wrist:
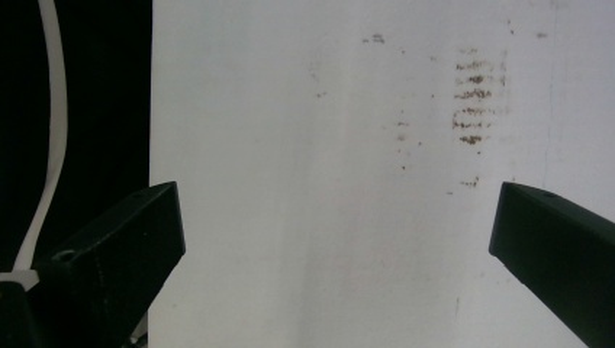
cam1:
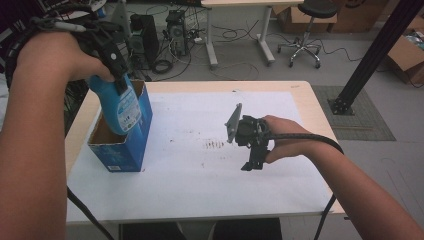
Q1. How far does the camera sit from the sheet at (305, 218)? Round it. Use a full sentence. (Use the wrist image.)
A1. Relative to the camera, the sheet at (305, 218) sits at a depth of 23 cm.

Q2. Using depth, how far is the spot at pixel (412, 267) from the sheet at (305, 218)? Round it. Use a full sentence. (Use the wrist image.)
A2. Between the spot at pixel (412, 267) and the sheet at (305, 218), the distance is 9 cm.

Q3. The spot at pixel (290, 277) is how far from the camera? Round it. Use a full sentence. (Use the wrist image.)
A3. The estimated depth of the spot at pixel (290, 277) from the camera is 24 cm.

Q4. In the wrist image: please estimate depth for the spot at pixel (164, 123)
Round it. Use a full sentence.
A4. The depth at the spot at pixel (164, 123) is 23 cm.

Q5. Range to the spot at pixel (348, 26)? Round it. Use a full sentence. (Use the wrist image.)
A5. The spot at pixel (348, 26) has a depth from the camera of 23 cm.

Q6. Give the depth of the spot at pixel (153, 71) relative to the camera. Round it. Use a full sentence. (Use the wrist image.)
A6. In camera coordinates, the spot at pixel (153, 71) has a depth of 22 cm.

